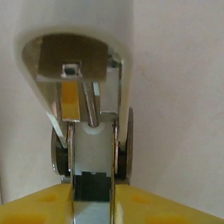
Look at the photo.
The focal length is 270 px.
[request] How big a vertical shift, in the end effector's frame, aims the gripper at the white stapler near (74, 10) (millimeters)? Use signs: + is up.
[reply] 65
[request] Sideways adjustment for the white stapler near (74, 10) (millimeters)? Count right as positive.
[reply] -4
[request] What distance separates the white stapler near (74, 10) from the camera (millimeters)?
[reply] 44
